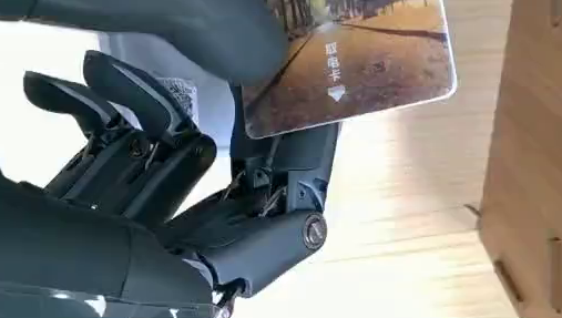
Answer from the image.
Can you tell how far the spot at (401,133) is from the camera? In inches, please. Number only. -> 8.5
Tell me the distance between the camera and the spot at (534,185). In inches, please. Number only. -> 7.1
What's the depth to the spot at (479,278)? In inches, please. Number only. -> 10.2
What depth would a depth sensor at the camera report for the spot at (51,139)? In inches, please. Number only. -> 8.8
